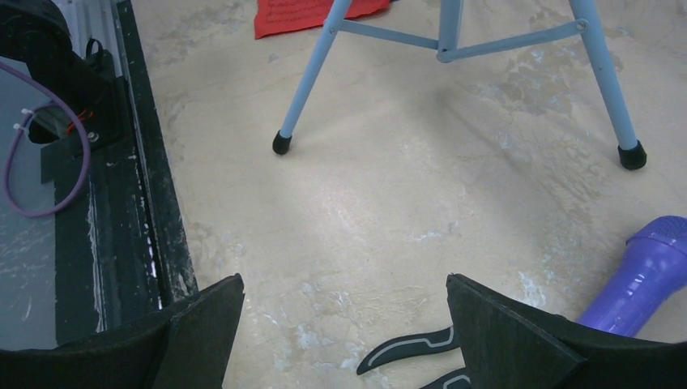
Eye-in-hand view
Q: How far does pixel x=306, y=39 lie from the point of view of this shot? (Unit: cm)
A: 50.2 centimeters
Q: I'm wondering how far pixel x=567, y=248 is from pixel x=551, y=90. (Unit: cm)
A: 18.7 centimeters
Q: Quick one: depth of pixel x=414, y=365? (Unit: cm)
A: 29.4 centimeters
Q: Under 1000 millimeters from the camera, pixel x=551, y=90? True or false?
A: true
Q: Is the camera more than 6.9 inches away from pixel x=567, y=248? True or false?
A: true
